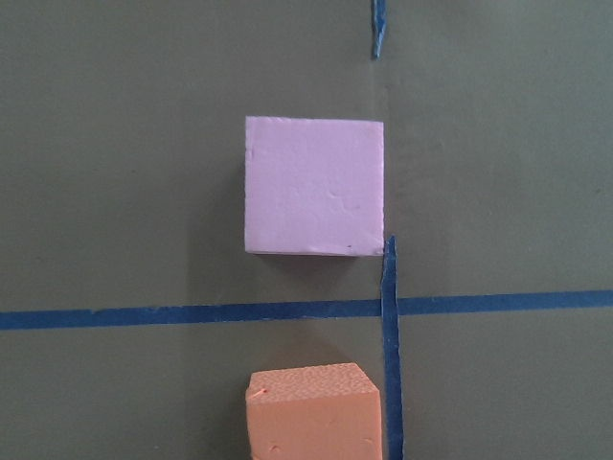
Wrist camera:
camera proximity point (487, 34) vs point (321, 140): point (321, 140)
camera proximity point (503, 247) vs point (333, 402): point (333, 402)
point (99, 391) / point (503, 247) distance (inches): 9
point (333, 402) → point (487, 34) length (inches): 9
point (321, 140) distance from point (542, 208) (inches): 6
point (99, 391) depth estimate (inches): 9
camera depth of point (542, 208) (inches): 10
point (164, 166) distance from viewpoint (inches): 10
